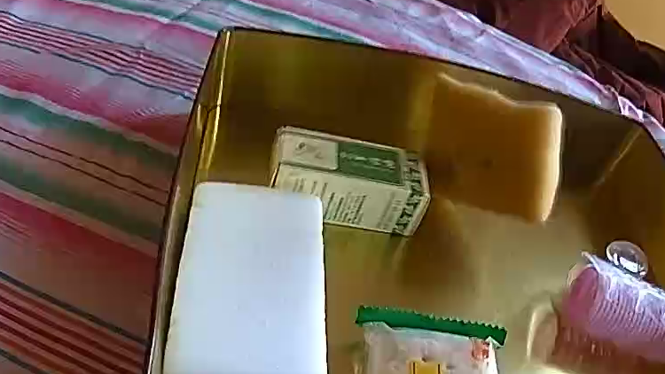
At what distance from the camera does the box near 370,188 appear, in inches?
~9.6 inches
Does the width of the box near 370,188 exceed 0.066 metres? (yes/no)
no
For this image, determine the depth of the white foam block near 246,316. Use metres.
~0.191 metres
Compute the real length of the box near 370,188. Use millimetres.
~72 millimetres
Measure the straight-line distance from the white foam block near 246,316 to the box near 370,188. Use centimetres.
~8.7 centimetres
